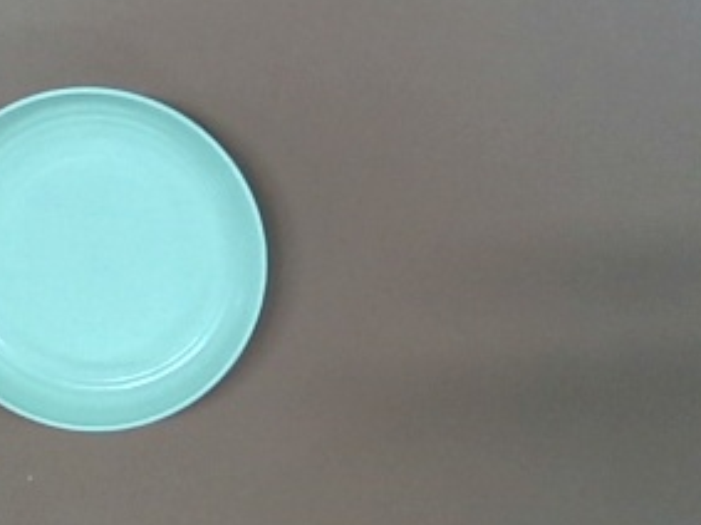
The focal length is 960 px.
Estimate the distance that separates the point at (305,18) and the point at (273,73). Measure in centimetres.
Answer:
3.5 centimetres.
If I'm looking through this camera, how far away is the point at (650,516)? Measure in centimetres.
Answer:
62.4 centimetres.
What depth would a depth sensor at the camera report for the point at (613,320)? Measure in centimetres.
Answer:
59.3 centimetres.
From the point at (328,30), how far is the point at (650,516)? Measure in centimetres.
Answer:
35.5 centimetres.
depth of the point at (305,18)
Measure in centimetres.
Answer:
53.3 centimetres.
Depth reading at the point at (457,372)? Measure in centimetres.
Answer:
58.9 centimetres.
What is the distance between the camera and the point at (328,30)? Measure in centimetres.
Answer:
53.6 centimetres.
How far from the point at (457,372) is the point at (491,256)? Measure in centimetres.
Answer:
7.3 centimetres.
